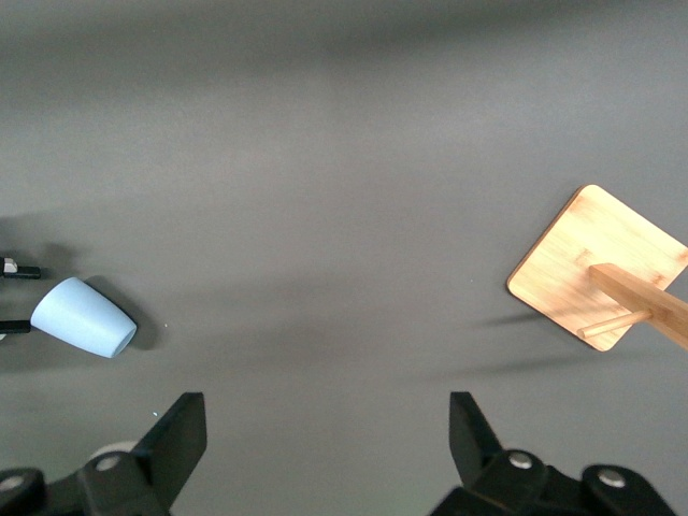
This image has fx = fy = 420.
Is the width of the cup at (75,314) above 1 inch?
Yes
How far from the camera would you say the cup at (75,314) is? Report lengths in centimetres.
About 54.6 centimetres from the camera.
